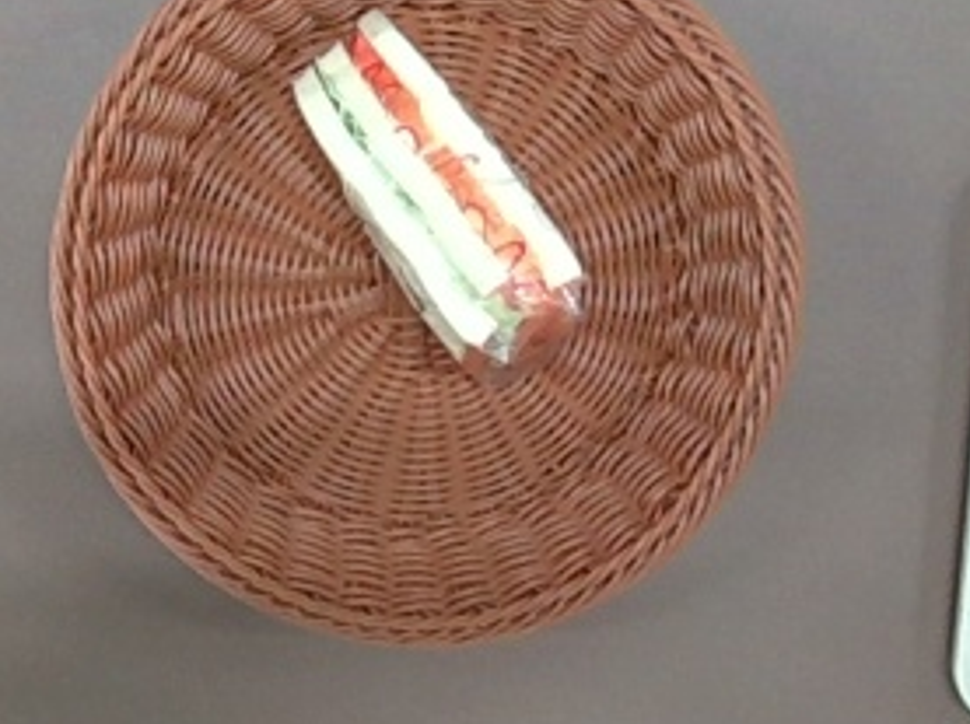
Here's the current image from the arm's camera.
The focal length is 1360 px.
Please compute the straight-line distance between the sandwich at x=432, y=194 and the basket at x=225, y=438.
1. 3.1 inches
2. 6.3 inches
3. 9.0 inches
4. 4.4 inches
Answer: 2
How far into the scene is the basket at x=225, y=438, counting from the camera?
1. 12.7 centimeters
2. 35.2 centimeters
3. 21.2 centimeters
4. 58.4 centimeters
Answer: 4
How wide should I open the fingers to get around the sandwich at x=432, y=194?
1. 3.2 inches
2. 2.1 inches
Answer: 2
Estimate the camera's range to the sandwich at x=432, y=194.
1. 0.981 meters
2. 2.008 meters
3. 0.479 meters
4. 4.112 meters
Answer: 3
